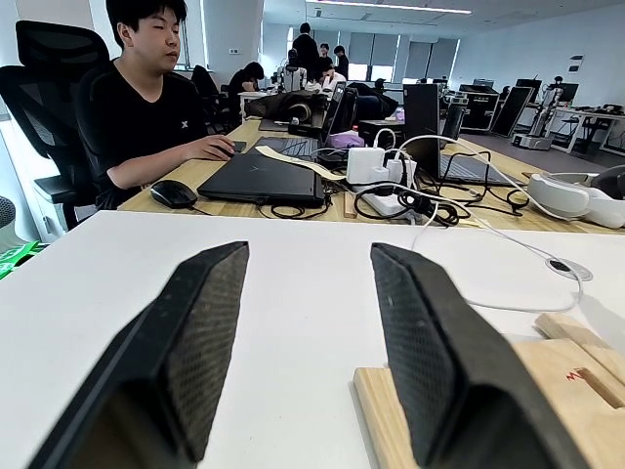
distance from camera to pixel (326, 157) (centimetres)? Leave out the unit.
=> 96.8
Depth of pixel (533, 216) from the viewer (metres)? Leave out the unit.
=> 0.670
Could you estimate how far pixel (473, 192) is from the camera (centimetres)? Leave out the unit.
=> 78.9
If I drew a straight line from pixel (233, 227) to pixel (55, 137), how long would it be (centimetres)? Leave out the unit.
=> 96.0
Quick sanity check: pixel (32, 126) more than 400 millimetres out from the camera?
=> yes
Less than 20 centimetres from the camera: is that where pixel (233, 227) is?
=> no
